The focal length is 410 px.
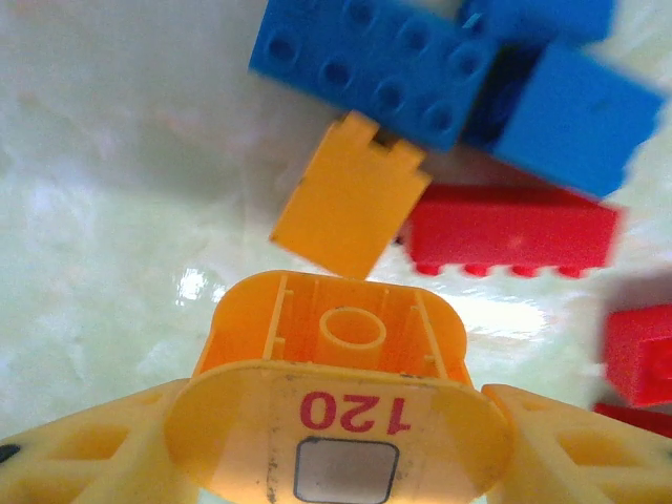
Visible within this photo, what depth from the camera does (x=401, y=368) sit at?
0.317 ft

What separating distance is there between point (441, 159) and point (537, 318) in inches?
3.15

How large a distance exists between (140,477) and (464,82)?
0.395ft

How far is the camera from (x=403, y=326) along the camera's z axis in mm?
98

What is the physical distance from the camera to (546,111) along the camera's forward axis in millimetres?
111

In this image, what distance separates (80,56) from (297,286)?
10.6 cm

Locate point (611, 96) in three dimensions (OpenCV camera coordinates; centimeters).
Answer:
(7.5, -4.2, 11.1)

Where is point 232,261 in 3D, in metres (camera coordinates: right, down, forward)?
(-0.039, 0.004, 0.155)

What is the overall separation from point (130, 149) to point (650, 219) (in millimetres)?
193

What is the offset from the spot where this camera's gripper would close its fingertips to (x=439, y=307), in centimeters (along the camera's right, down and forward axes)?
(2.3, -1.7, 0.1)

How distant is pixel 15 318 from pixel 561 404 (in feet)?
0.613

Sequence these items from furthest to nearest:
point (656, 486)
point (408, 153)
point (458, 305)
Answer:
point (458, 305) → point (408, 153) → point (656, 486)

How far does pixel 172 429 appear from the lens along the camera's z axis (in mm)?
71

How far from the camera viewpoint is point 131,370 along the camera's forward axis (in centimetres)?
17.0

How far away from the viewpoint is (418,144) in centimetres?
13.8

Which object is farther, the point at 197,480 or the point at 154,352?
the point at 154,352

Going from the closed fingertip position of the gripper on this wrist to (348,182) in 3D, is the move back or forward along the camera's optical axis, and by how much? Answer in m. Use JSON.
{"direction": "forward", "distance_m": 0.020}

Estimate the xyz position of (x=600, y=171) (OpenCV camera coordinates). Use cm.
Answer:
(7.6, -2.3, 11.8)

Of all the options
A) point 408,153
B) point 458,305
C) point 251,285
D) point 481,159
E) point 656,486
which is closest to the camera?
point 656,486

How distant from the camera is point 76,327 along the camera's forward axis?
16.2 cm

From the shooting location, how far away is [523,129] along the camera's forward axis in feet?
0.369

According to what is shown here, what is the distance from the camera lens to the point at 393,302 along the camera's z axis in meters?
0.097

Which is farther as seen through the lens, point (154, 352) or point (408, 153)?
point (154, 352)

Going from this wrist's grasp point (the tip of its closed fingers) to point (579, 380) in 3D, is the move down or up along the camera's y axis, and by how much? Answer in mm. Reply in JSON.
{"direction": "down", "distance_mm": 28}

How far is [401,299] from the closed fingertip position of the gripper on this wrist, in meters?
0.023

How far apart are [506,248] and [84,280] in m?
0.151

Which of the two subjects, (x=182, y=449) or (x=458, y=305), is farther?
(x=458, y=305)
